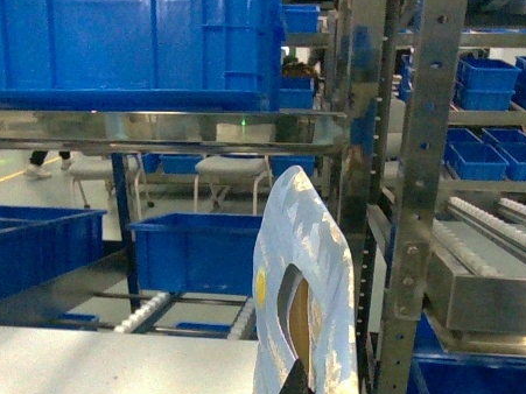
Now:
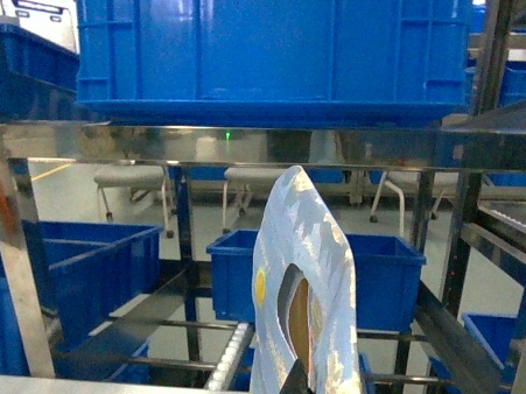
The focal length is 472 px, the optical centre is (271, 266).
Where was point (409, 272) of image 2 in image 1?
hidden
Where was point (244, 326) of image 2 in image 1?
[162, 295]
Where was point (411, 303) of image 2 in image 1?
hidden
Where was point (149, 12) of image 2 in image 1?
[13, 19]
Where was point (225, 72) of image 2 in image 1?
[74, 67]
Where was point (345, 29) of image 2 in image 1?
[162, 33]
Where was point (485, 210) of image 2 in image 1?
[386, 193]
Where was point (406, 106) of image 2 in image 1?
[213, 93]
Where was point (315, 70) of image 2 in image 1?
[142, 65]
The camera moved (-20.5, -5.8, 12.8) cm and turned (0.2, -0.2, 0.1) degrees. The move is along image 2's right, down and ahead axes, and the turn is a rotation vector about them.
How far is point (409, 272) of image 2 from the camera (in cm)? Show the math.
In image 1: hidden, so can't triangulate
Estimated depth ≈ 101.3 cm
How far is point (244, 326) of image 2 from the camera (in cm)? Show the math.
In image 1: (162, 295)
Lens distortion: small
With the camera's turn undone = (162, 295) rotated by (-0.2, 0.2, -0.1) degrees = (164, 297)
Disparity in x = 164 - 244 = -80 px
Pixels from centre = 164 - 271 = -107 px
Depth = (focal length × move right - pixels from centre × move ahead) / disparity = (472 × (-20.5) - (-107) × 12.8) / (-80) = (-9676 - (-1369.6)) / (-80) = -8306.4 / (-80) = 103.8 cm
